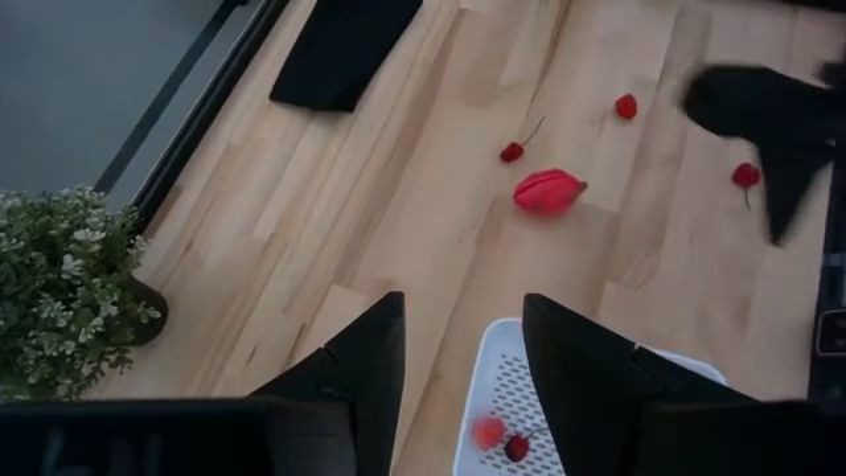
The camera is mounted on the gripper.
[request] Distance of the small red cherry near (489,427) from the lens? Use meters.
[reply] 0.400 m
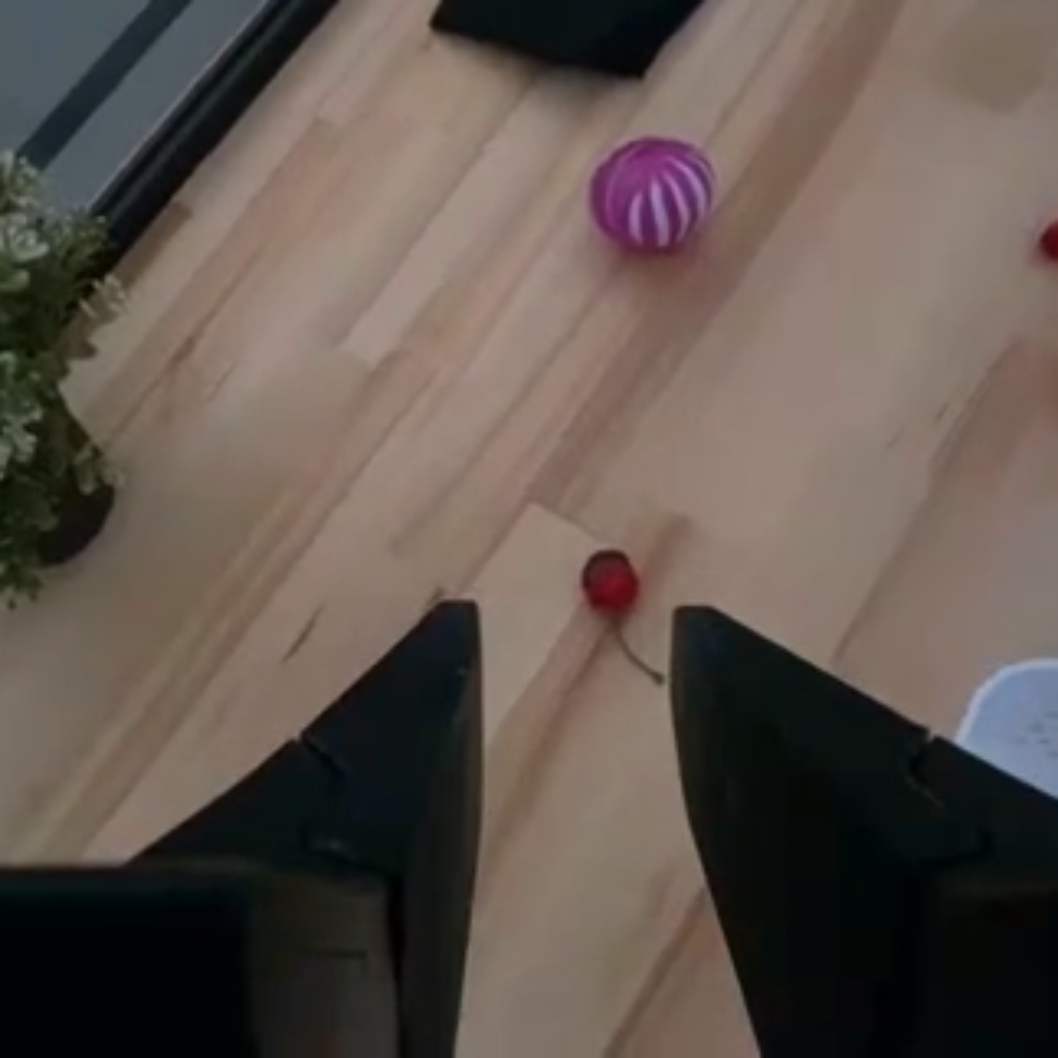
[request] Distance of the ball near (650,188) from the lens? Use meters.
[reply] 0.444 m
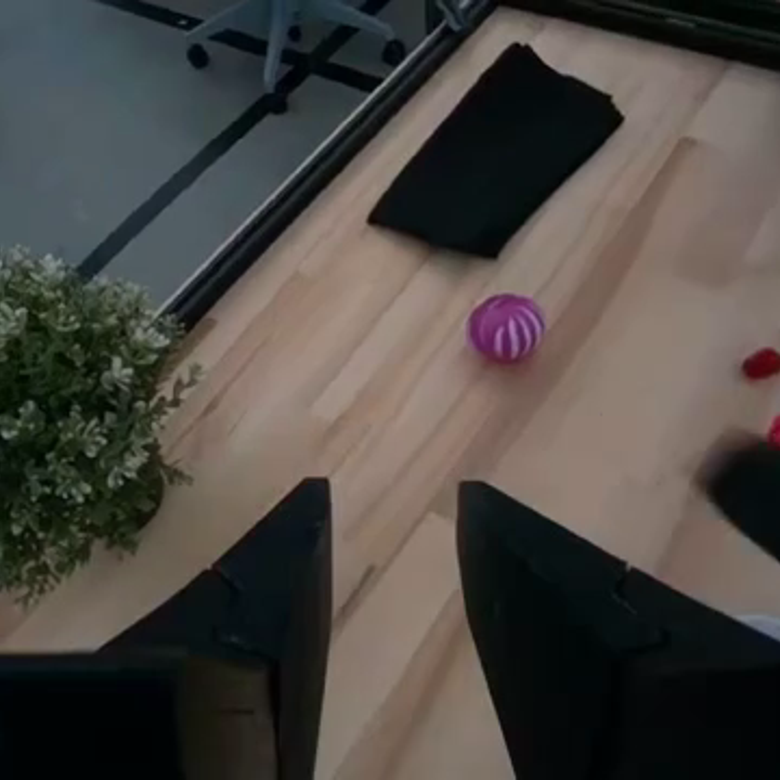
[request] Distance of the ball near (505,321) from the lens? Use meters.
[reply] 0.490 m
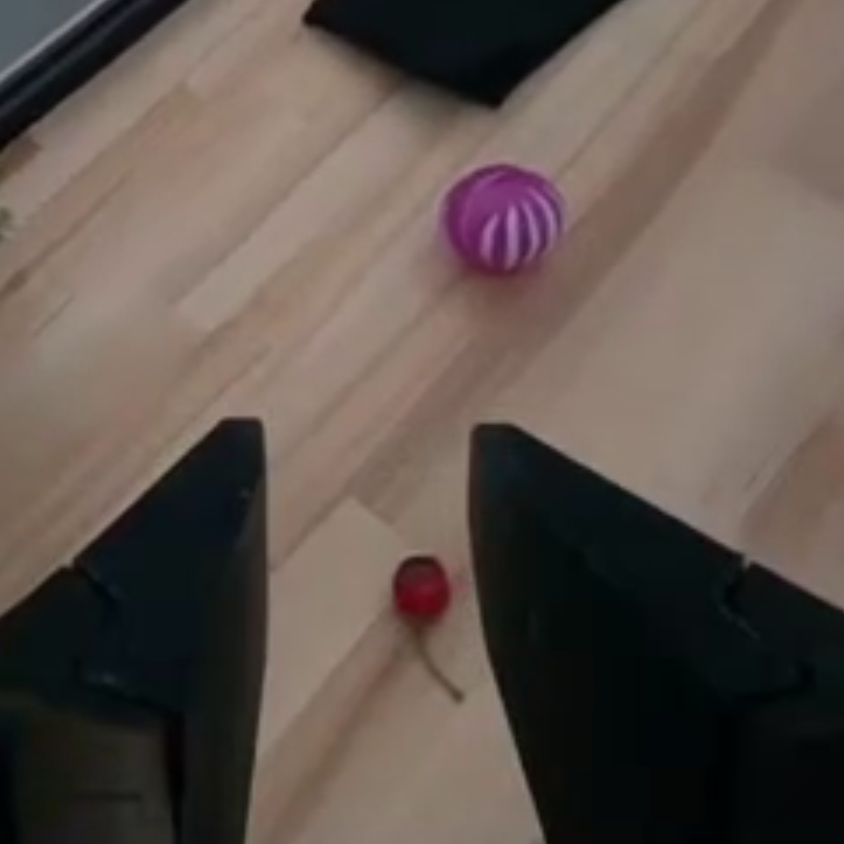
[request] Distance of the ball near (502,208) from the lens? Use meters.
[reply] 0.498 m
